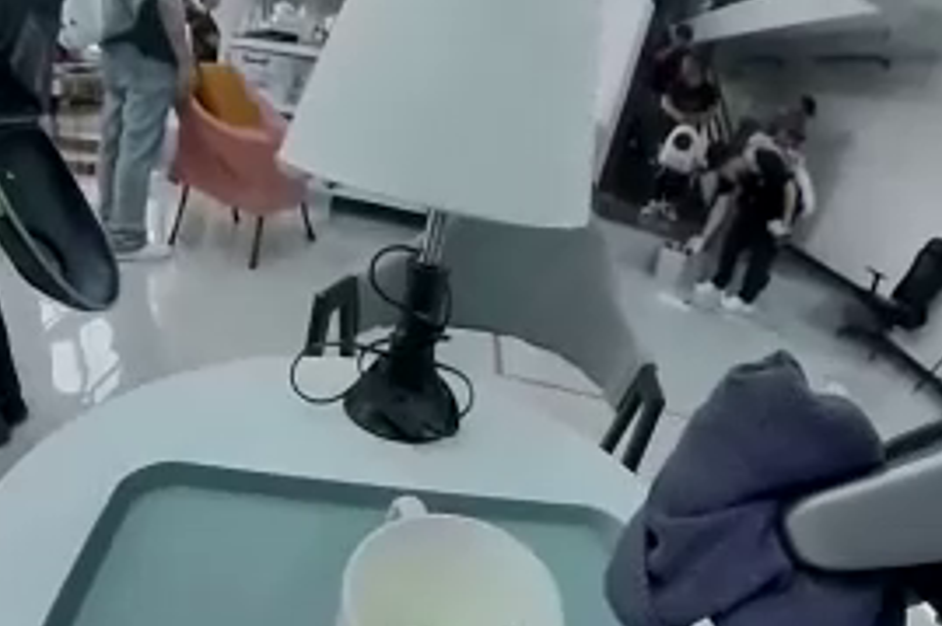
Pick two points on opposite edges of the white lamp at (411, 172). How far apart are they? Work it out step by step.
Physical size: about 17.6 cm
Edge pixels: (291, 167), (589, 180)
Apparent size = sqrt((589 - 291)^2 + (180 - 167)^2) = 298 px
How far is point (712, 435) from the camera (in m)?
0.157
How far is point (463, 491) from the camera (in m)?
0.380
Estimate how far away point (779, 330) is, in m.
3.570
